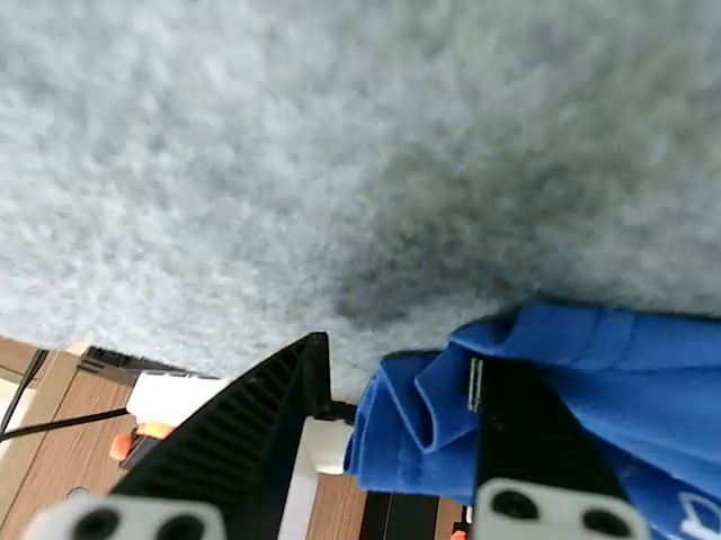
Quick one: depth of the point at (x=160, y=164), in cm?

9.1 cm

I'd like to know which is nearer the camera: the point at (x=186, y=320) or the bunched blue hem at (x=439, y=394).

the bunched blue hem at (x=439, y=394)

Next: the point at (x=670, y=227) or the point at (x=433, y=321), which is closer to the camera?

the point at (x=670, y=227)

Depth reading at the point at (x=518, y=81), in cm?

6.6 cm

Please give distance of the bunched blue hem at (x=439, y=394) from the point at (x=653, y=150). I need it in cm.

6.9 cm

